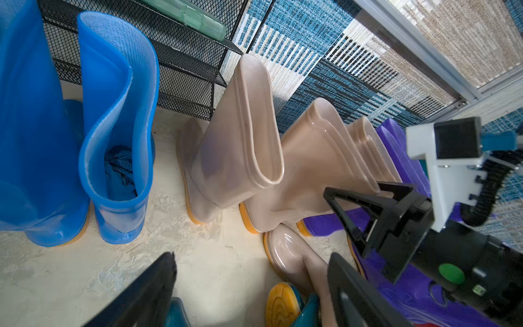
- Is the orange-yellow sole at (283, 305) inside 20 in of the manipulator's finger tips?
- Yes
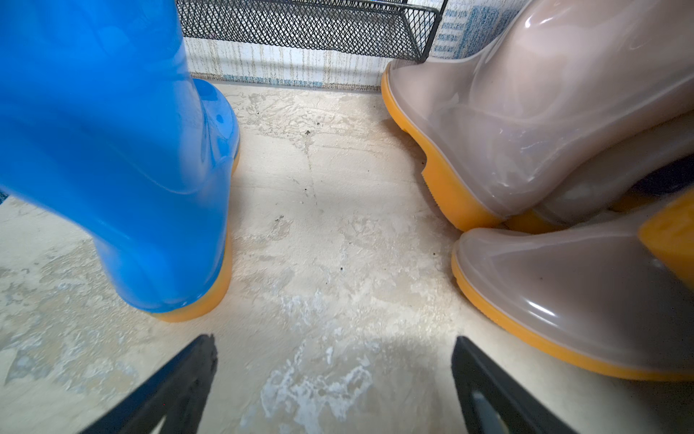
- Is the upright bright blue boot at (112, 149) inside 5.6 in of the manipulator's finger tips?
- Yes
